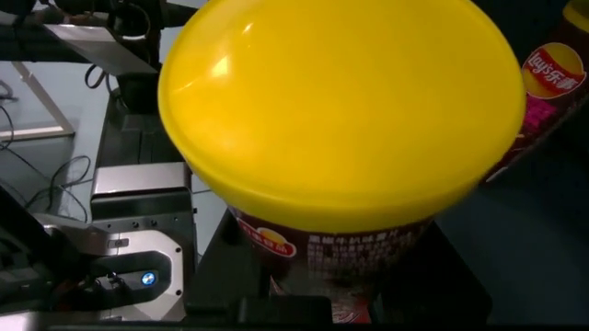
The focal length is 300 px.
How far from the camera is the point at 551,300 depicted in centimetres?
31.2

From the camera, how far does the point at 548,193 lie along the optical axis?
383 mm

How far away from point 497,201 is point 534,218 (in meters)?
0.04

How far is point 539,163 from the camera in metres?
0.39

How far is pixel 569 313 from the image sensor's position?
306 mm

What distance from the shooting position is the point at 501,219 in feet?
1.20

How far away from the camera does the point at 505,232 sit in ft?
1.17

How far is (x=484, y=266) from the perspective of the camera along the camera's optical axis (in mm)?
326

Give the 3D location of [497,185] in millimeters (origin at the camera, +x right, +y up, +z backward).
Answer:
(270, -24, -398)

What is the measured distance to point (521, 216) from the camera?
0.37 meters

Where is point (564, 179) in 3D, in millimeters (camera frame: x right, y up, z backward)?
(333, -15, -370)

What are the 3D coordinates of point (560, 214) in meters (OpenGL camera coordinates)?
(0.329, -0.059, -0.372)

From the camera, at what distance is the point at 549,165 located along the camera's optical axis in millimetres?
384
